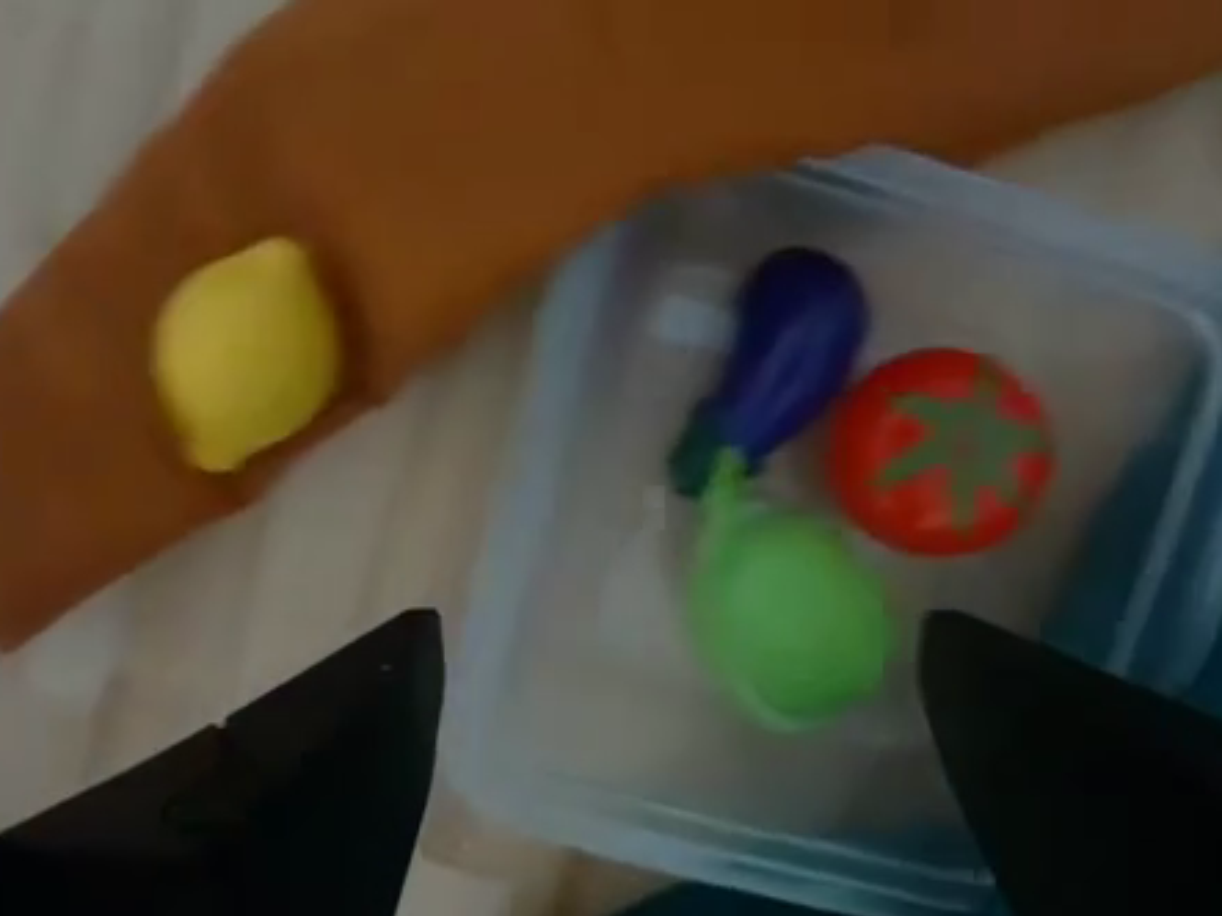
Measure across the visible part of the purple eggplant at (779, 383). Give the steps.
Actual size ≈ 2.9 cm
Edges: (727, 362), (830, 404)
Size in the image = √((830 - 727)² + (404 - 362)²) = 111 px
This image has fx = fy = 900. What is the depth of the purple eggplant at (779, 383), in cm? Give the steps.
Depth = focal length × actual size / size in the image = 900 × 2.9 / 111 = 23.5 cm
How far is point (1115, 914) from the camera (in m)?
0.073
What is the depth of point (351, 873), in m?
0.078
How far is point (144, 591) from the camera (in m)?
0.264
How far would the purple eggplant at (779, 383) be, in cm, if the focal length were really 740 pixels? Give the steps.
Depth = focal length × actual size / size in the image = 740 × 2.9 / 111 = 19.3 cm
